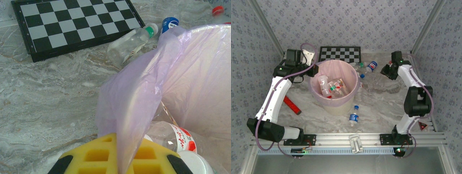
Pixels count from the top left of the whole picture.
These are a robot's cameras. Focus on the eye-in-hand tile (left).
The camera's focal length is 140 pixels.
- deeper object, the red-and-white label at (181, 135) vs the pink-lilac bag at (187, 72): red-and-white label
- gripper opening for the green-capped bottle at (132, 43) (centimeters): 6.4
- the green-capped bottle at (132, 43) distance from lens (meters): 0.420
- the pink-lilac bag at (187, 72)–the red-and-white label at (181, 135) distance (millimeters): 94
